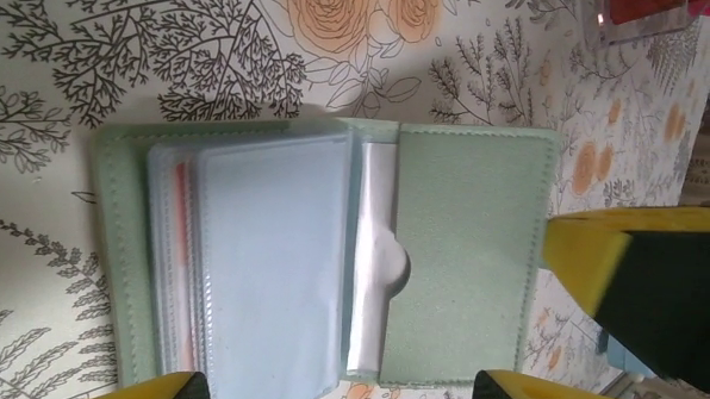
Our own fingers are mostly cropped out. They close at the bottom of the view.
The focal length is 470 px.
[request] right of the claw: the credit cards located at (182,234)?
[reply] No.
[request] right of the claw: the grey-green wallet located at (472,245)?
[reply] Yes.
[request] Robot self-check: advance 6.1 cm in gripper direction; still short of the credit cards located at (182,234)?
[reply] No.
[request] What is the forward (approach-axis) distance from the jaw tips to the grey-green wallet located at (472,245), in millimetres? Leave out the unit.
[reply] 80
